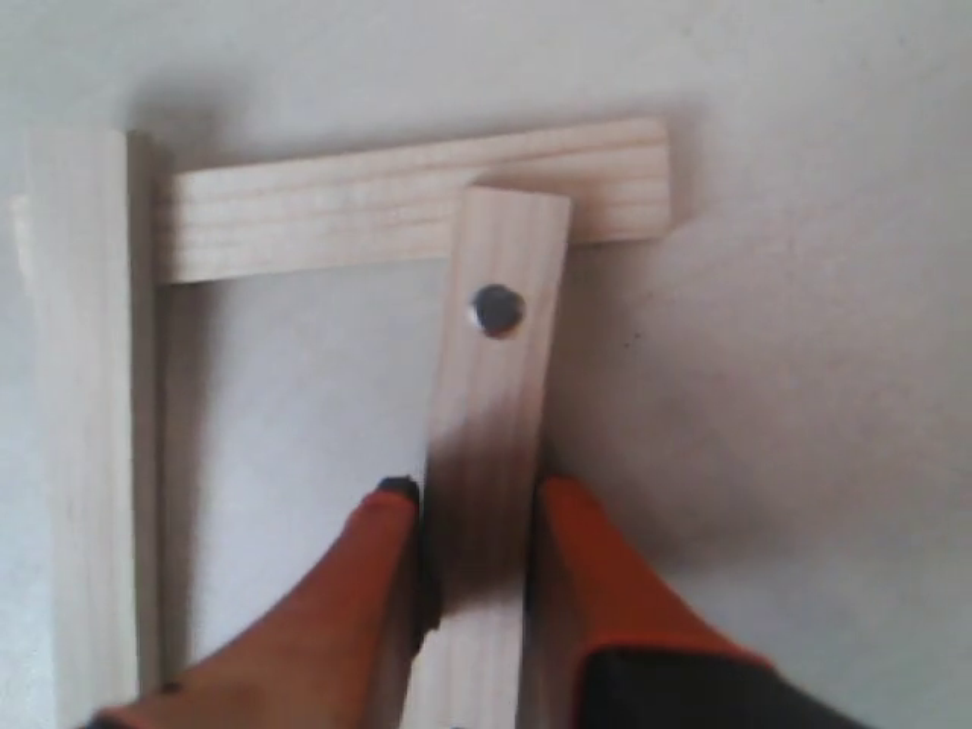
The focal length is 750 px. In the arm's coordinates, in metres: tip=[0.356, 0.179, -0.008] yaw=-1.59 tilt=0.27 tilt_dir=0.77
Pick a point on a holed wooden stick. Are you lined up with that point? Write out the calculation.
Holed wooden stick: pixel (495, 378)
Going straight down, the gripper lands at: (480, 532)
Offset right in the image ≈ 0.003 m
Offset up in the image ≈ 0.028 m
Image right, in the arm's axes = (cos(yaw), sin(yaw)) = (cos(-1.59), sin(-1.59)) = (-0.019, -1.000)
Image up, in the arm's axes = (-sin(yaw), cos(yaw)) = (1.000, -0.019)
Move = offset right · image right + offset up · image up = 0.003 · (-0.019, -1.000) + 0.028 · (1.000, -0.019) = (0.028, -0.004) m
New position = tip + move = (0.356, 0.179) + (0.028, -0.004) = (0.384, 0.175) m
Distance to move = √(0.028² + (-0.004)²) = 0.028 m
Lined up (within 0.02 m)? 0.028 ≥ 0.02, so no
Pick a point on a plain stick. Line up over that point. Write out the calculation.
Plain stick: pixel (304, 214)
Going straight down, the gripper lands at: (480, 532)
Offset right in the image ≈ -0.030 m
Offset up in the image ≈ 0.049 m
Image right, in the arm's axes = (cos(yaw), sin(yaw)) = (cos(-1.59), sin(-1.59)) = (-0.019, -1.000)
Image up, in the arm's axes = (-sin(yaw), cos(yaw)) = (1.000, -0.019)
Move = offset right · image right + offset up · image up = -0.030 · (-0.019, -1.000) + 0.049 · (1.000, -0.019) = (0.050, 0.029) m
New position = tip + move = (0.356, 0.179) + (0.050, 0.029) = (0.406, 0.208) m
Distance to move = √(0.050² + 0.029²) = 0.058 m
Lined up to begin with (within 0.02 m)? 0.058 ≥ 0.02, so no
